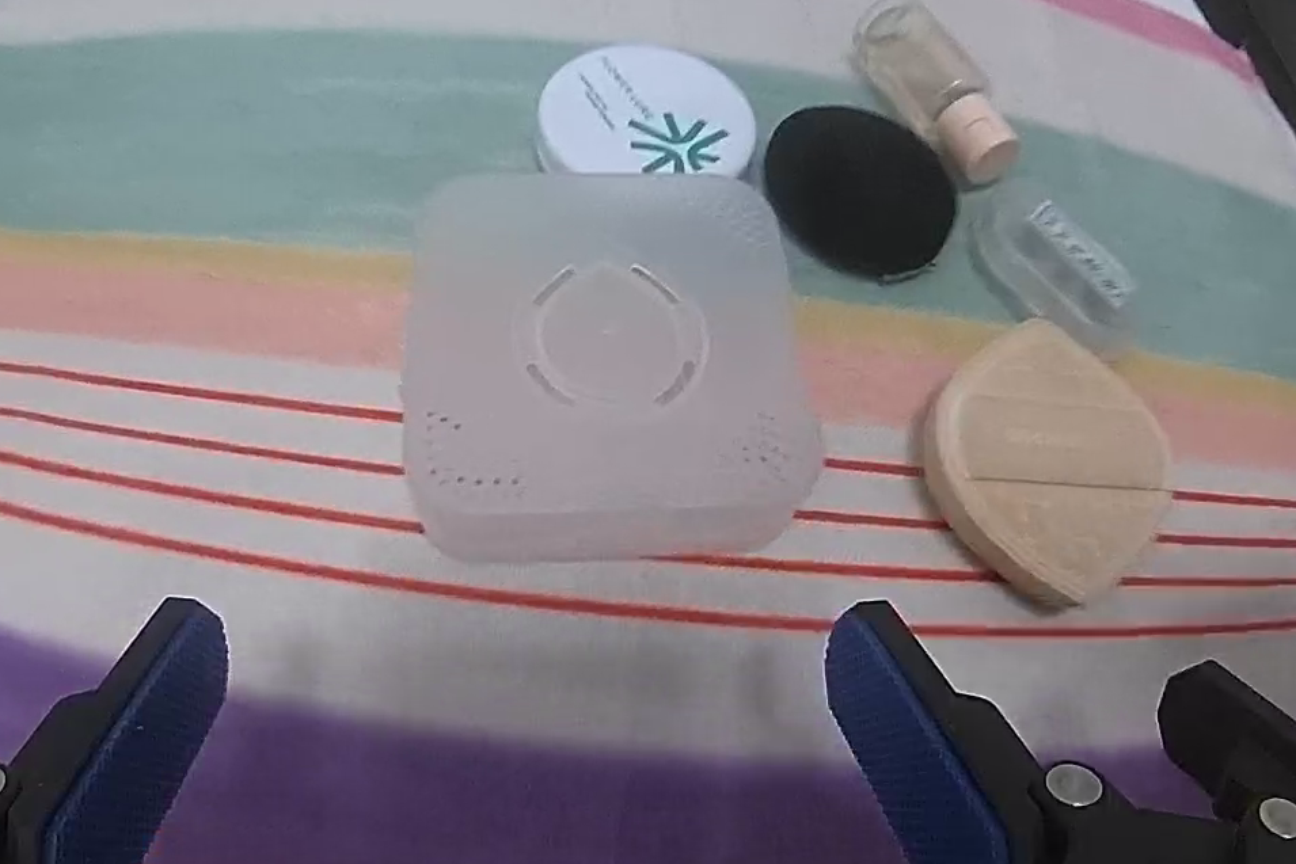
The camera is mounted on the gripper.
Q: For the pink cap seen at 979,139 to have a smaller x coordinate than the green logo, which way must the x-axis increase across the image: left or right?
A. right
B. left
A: B.
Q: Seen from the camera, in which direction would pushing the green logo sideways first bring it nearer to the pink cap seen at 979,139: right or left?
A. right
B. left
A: A.
